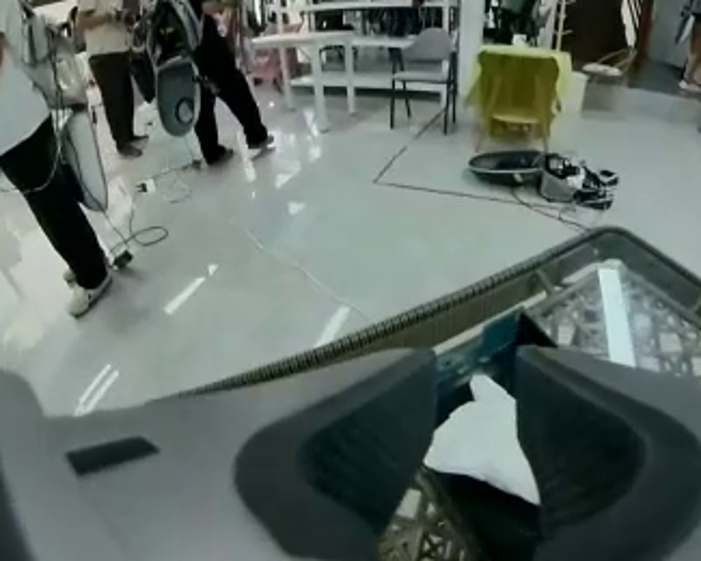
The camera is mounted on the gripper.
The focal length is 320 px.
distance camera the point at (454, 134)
219.7 cm
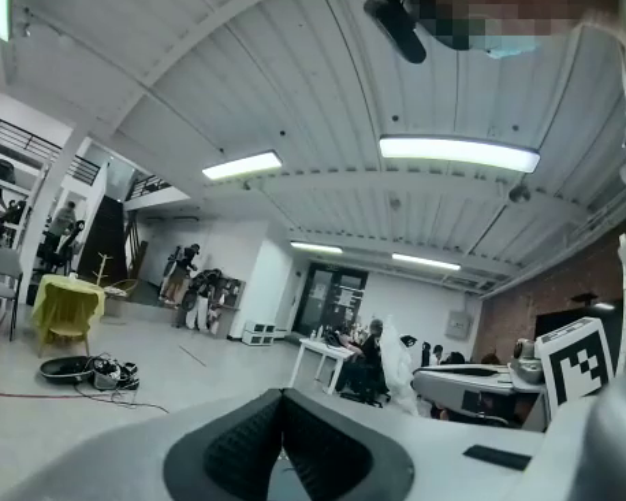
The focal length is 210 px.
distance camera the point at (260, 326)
425.4 cm
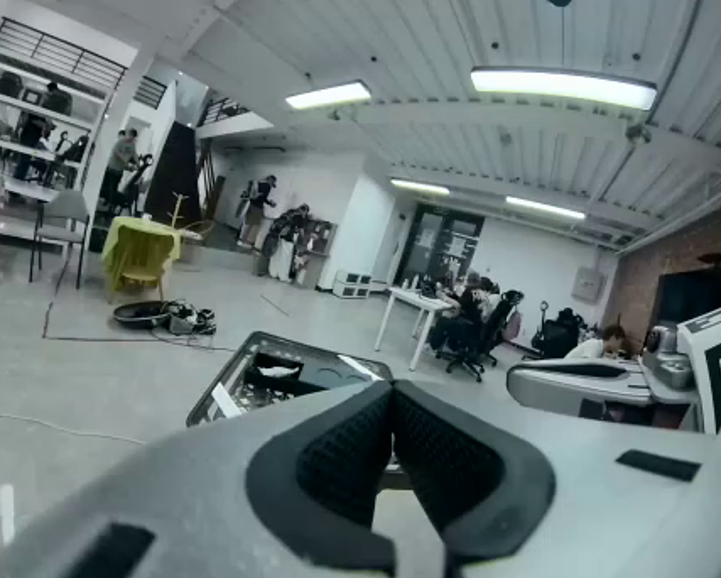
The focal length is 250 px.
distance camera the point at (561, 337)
227.7 cm
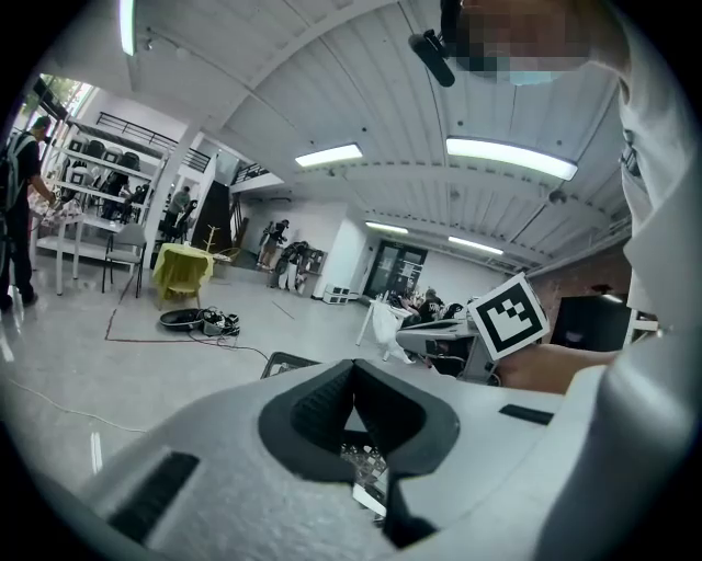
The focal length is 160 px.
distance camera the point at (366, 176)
258.7 cm
